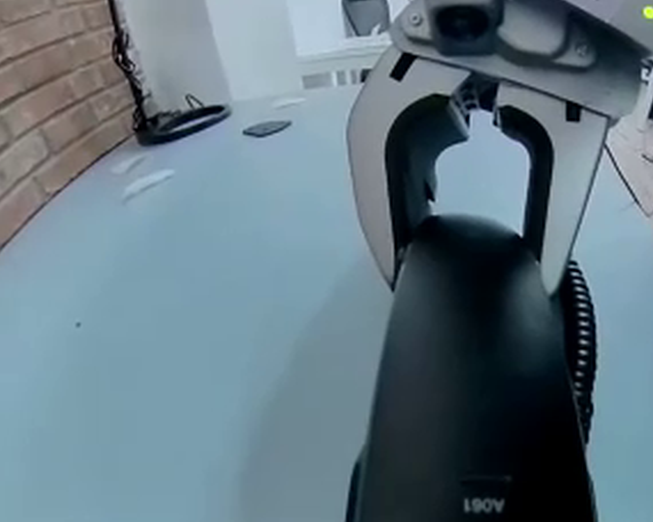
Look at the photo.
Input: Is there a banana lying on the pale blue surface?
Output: No, there is no banana on the surface.
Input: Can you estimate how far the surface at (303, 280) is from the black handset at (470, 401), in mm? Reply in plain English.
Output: The vector from the black handset at (470, 401) to the surface at (303, 280) has a length of 142 millimeters.
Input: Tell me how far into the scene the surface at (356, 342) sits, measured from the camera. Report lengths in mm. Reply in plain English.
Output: The z-distance from the camera to the surface at (356, 342) is 167 millimeters.
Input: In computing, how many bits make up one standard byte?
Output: Eight bits
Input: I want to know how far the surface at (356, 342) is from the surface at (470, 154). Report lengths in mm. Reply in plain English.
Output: The straight-line distance between the surface at (356, 342) and the surface at (470, 154) is 251 millimeters.
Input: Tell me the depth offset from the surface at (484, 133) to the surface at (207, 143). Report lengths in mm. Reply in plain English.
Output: Compared with the surface at (484, 133), the surface at (207, 143) is farther from the lens by 158 millimeters.
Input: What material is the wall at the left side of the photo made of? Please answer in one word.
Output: Brick
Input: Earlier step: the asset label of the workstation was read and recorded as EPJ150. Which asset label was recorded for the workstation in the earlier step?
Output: EPJ150
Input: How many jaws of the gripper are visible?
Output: Two jaws
